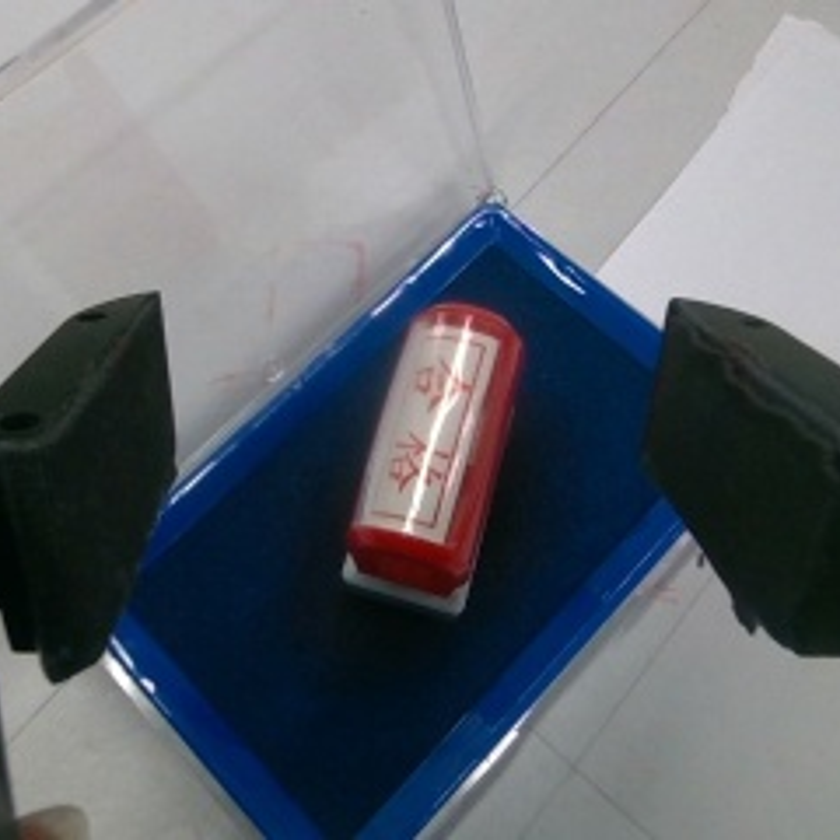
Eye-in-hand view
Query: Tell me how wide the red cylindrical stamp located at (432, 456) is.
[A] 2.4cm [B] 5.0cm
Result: [A]
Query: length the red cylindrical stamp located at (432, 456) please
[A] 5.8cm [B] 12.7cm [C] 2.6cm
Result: [A]
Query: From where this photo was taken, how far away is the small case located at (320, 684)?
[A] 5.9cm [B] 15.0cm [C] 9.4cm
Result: [B]
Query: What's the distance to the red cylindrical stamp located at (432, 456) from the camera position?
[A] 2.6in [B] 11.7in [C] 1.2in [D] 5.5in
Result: [D]
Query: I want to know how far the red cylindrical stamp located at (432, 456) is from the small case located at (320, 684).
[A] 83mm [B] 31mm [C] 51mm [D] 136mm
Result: [C]
